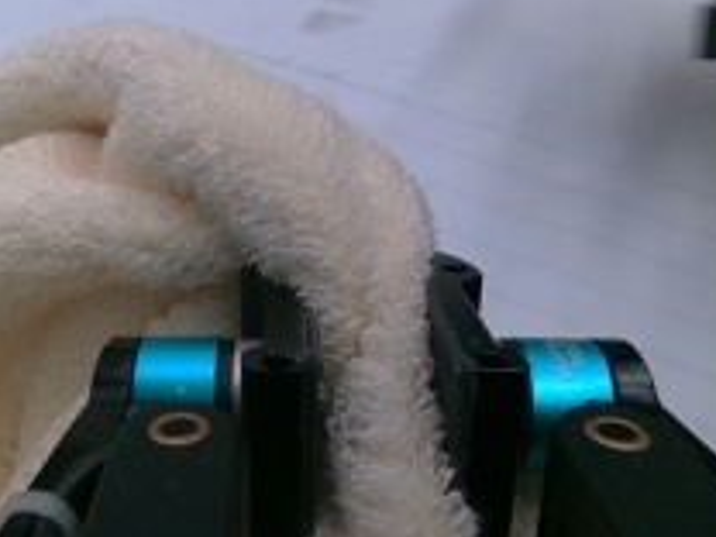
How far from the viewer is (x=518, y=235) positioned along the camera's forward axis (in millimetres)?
280

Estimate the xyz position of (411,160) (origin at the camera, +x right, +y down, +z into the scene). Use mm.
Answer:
(20, -43, 299)

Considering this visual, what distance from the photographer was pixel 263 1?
0.355 metres

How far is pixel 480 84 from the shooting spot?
1.080 feet

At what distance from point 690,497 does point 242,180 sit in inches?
2.41

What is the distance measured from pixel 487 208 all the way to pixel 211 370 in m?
0.218

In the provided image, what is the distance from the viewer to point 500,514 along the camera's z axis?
0.275ft

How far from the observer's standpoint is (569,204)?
291 mm

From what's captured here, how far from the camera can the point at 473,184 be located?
293mm

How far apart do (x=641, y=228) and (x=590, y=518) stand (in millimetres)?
240

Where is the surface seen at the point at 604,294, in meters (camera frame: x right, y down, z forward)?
(0.084, 0.009, 0.267)

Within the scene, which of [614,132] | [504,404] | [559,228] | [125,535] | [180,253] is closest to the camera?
[125,535]

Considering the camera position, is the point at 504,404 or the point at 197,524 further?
the point at 504,404

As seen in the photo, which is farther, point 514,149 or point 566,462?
point 514,149

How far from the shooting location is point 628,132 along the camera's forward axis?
1.039 ft

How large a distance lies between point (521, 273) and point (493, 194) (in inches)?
1.48

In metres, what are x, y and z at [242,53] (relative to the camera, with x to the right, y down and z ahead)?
(-0.052, -0.096, 0.331)

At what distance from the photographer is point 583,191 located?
0.971ft

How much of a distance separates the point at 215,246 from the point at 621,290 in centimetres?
20.1

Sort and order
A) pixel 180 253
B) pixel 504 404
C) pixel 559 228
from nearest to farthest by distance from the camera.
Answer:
pixel 504 404, pixel 180 253, pixel 559 228

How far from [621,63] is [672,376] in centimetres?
15.8

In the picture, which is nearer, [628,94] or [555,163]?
[555,163]

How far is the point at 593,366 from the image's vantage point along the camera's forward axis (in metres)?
0.085
